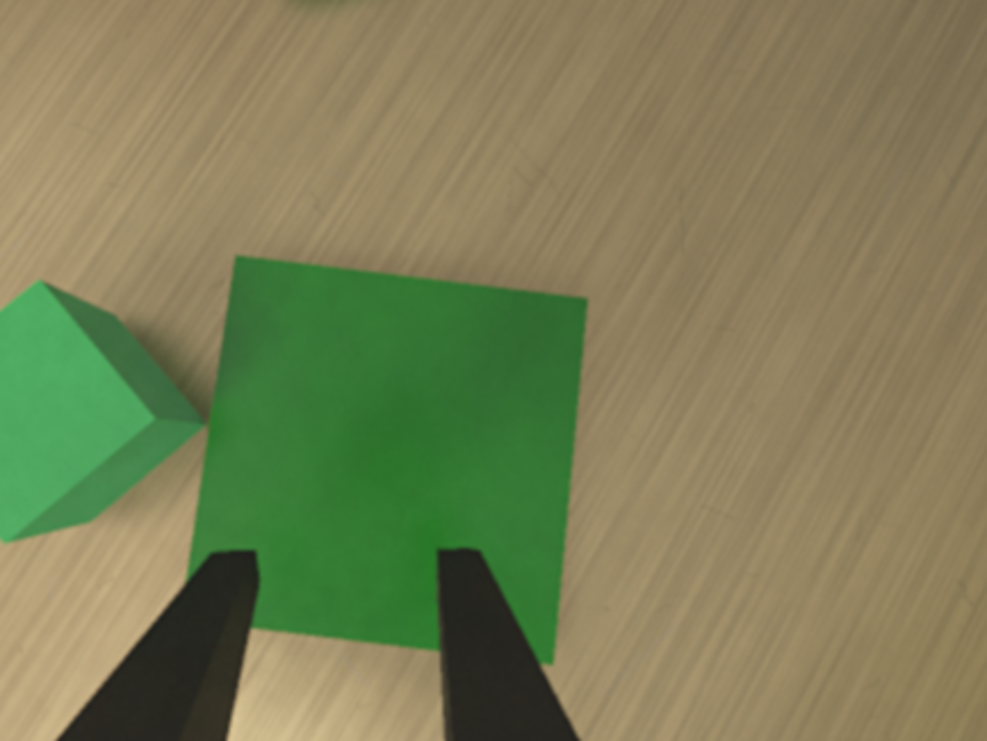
The tile at 390,445: lateral and vertical shift needed to align the TCP? Roughly is fine. Answer in a sentence.
Answer:
The end effector points straight at the tile at 390,445 after shifting 7mm to the right and 4mm up.
How deep is the cube at 46,413 relative to the fingertips, in the gripper's pointing direction? Roughly is fine. Answer in a sentence.
Answer:
The forward distance from the fingertips along the gripper's axis to the cube at 46,413 is 9mm.
sideways and vertical correction to aim the gripper at the cube at 46,413? Roughly is fine. Answer in a sentence.
Answer:
Aligning the claw with the cube at 46,413 in the gripper's frame takes 48mm to the left and 22mm up.
How far is the surface at 860,609 from the tool's pointing line, up or down, in the wrist camera image? Roughly is fine. Answer in a sentence.
Answer:
The up/down move of the end effector in its own frame that lines it up with the surface at 860,609 is 27mm down.
